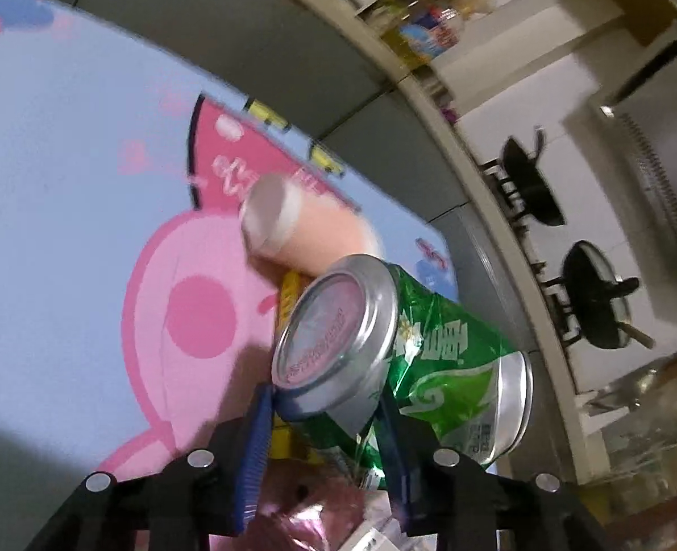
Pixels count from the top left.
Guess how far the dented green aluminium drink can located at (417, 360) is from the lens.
about 130 millimeters
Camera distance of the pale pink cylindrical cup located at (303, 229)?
about 213 millimeters
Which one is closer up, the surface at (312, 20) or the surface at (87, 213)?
the surface at (87, 213)
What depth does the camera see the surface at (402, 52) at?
about 955 millimeters
